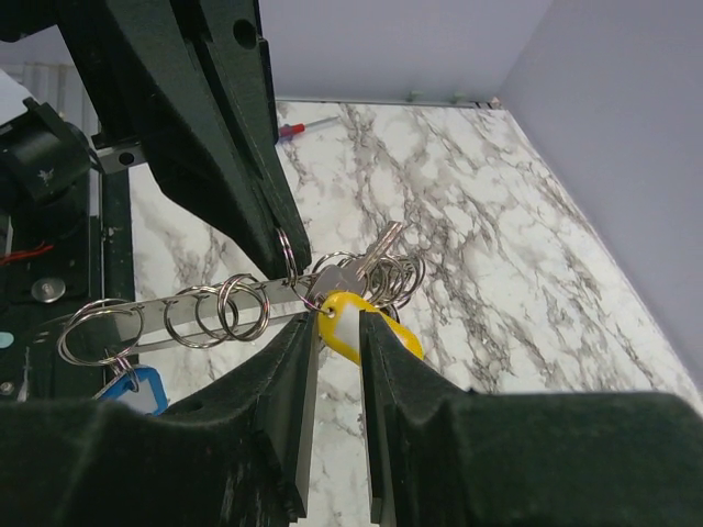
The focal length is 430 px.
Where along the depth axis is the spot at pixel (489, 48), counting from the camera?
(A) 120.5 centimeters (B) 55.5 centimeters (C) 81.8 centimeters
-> C
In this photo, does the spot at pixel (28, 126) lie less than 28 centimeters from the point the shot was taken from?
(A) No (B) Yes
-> A
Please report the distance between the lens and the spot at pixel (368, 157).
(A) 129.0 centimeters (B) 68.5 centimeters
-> B
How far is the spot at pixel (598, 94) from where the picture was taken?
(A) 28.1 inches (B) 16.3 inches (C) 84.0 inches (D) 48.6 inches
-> A
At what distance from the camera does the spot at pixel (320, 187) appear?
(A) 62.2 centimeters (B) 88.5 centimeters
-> A
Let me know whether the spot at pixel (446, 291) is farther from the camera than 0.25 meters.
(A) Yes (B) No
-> A
